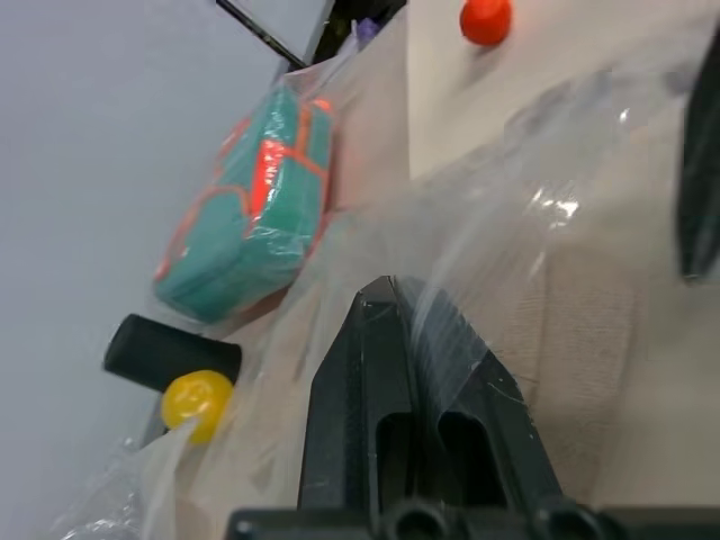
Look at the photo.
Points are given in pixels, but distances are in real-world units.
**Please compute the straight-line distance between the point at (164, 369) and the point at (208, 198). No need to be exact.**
Roughly 16 cm in a straight line.

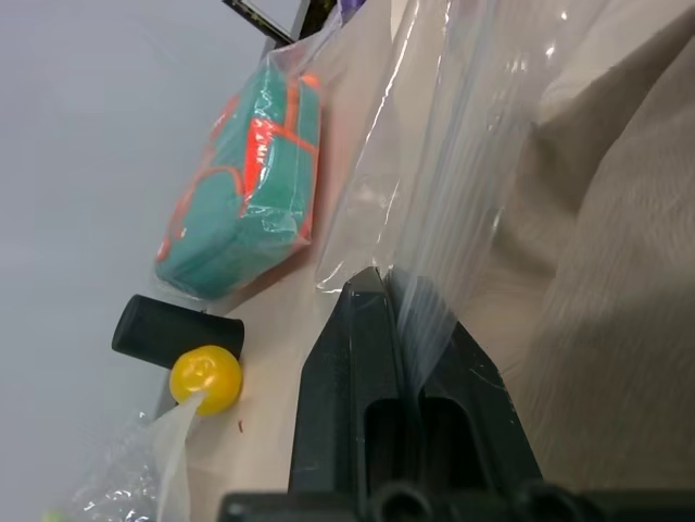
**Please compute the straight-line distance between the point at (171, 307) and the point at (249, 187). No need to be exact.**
Roughly 16 cm in a straight line.

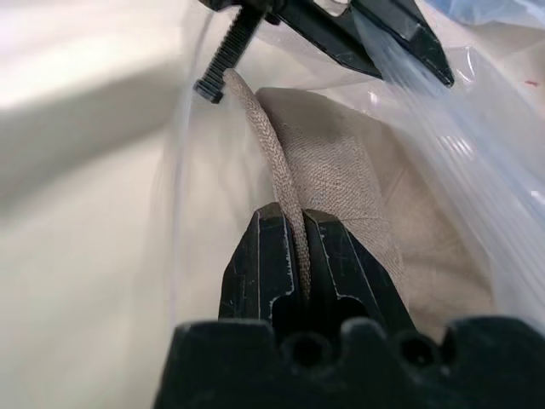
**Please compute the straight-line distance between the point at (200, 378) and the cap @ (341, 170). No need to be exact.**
Roughly 9 cm in a straight line.

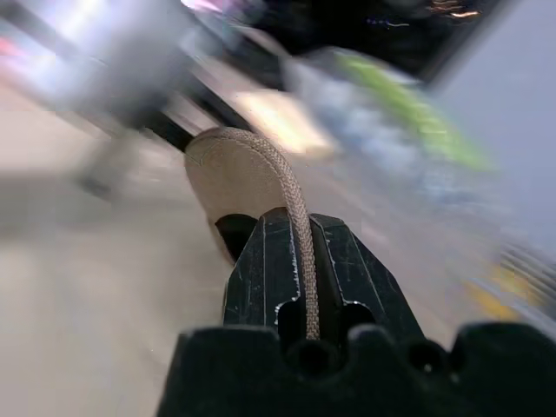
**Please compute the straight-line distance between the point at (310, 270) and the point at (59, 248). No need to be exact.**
Roughly 22 cm in a straight line.

